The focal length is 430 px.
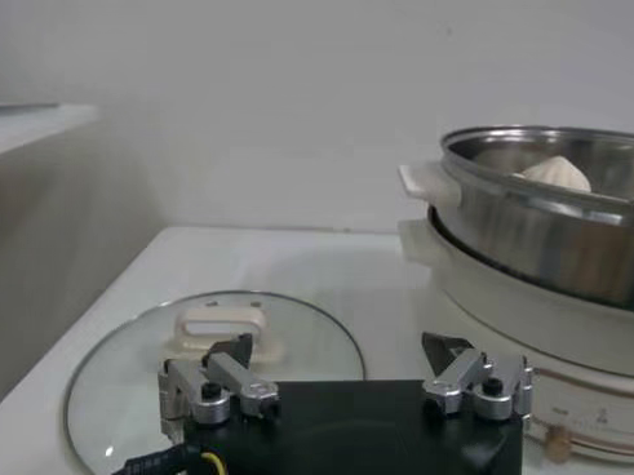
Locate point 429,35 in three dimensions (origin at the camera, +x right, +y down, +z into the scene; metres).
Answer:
(0.162, -0.291, 0.611)

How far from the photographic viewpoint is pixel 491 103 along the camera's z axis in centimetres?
64.5

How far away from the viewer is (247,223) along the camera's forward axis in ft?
2.459

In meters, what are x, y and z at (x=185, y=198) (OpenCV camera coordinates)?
(-0.229, -0.068, 0.735)

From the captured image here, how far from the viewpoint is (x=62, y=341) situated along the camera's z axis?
1.514ft

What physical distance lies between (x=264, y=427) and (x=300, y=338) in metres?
0.329

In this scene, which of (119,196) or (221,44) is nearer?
(221,44)

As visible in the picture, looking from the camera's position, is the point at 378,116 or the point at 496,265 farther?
the point at 378,116

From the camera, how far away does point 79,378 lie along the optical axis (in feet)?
1.331

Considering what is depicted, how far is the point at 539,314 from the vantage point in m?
0.304

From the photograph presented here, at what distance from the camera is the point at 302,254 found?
66.2 cm

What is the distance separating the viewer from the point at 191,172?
2.345 ft

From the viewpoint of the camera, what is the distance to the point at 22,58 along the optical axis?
2.142ft

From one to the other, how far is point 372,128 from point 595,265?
45.2 cm

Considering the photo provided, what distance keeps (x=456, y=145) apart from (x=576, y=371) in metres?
0.231

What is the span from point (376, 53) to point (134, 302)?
0.483m

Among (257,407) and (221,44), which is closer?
(257,407)

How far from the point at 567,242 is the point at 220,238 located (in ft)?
1.774

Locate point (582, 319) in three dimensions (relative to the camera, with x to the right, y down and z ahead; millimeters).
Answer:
(182, 56, 288)

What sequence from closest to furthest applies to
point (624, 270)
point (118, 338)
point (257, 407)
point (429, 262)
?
point (257, 407)
point (624, 270)
point (429, 262)
point (118, 338)

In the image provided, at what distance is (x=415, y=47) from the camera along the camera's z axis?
619mm

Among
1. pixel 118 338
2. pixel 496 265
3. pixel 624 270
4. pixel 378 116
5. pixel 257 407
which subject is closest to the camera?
pixel 257 407

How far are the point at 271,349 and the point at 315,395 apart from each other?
257 millimetres
